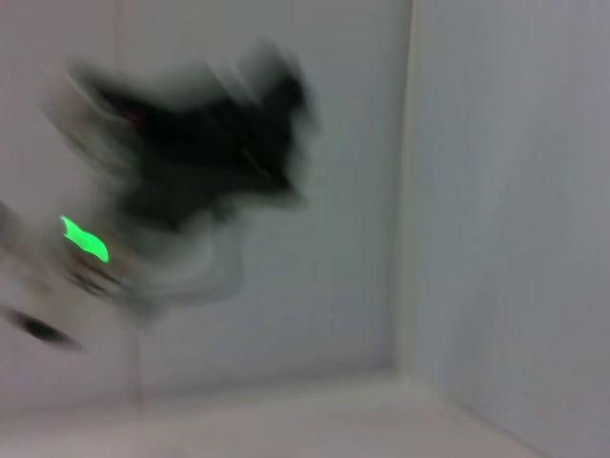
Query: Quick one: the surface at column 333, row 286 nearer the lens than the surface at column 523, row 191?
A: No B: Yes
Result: A
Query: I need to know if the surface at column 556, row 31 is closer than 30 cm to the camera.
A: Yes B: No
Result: B
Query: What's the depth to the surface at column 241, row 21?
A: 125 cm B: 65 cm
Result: B
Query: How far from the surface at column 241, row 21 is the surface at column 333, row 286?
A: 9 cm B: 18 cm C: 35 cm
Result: C
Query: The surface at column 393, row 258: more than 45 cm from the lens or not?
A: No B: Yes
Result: B
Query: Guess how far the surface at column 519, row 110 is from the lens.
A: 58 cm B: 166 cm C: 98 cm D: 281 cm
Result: A
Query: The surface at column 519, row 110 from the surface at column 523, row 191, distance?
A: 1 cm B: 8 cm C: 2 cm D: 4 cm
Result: B
